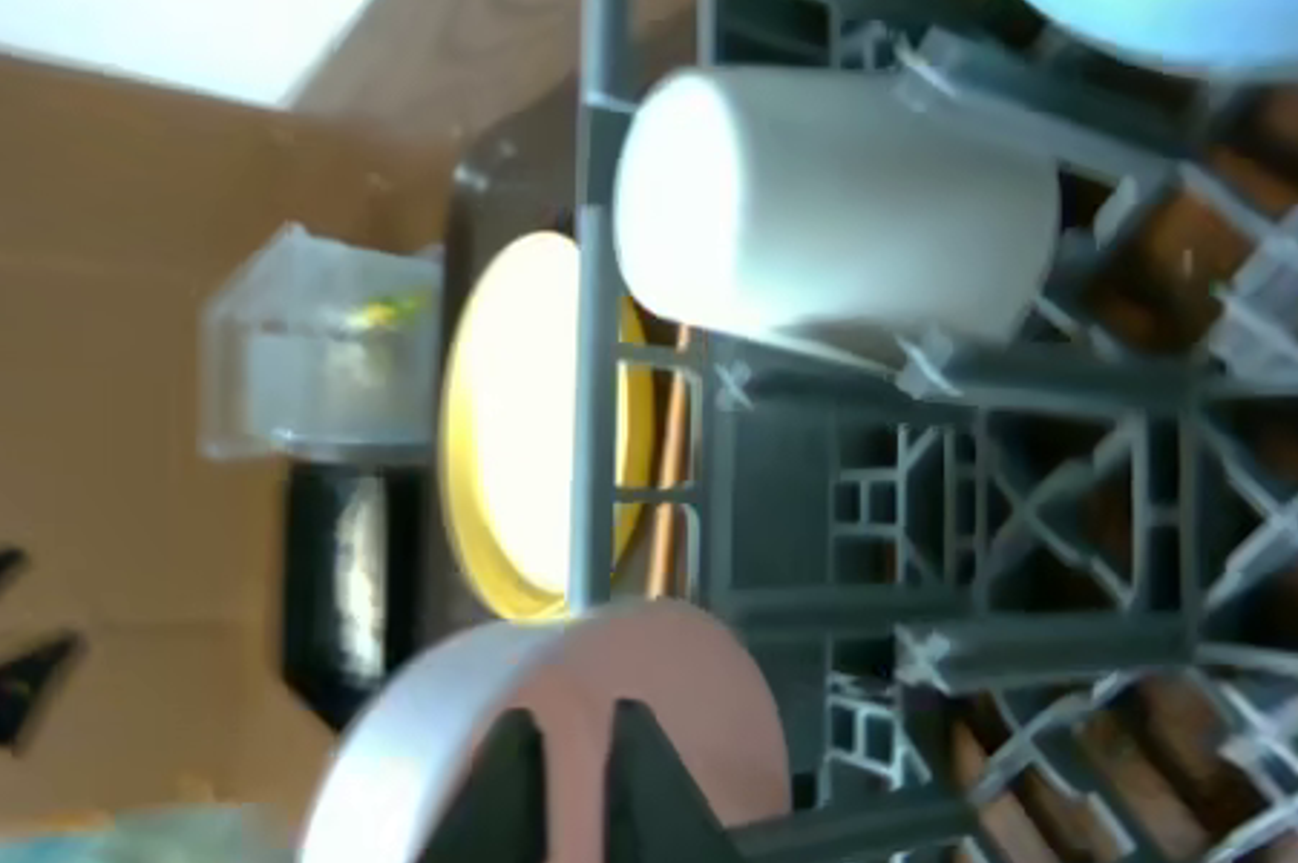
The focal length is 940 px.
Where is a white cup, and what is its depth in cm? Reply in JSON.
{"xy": [830, 228], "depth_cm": 20.9}
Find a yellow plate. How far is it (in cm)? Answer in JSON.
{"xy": [510, 378], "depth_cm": 50.1}
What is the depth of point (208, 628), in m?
1.090
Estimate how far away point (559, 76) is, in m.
0.479
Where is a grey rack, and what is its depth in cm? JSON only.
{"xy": [1296, 737], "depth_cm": 11.3}
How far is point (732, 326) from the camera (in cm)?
22.5
